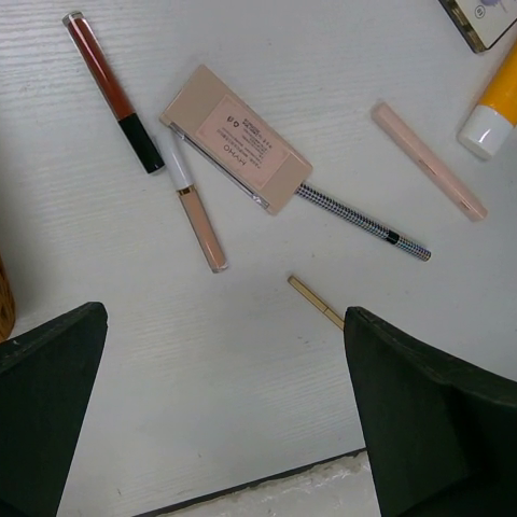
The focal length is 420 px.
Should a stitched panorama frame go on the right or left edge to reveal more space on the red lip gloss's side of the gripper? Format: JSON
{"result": "left"}

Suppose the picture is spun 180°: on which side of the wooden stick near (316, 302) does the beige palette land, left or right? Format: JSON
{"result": "right"}

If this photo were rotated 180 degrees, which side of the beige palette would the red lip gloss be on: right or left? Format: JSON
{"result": "right"}

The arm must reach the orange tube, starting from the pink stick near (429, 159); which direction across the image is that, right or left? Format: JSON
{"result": "right"}

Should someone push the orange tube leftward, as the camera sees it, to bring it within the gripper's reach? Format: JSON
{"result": "yes"}

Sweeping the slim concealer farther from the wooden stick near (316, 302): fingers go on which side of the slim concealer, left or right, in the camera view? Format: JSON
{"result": "right"}

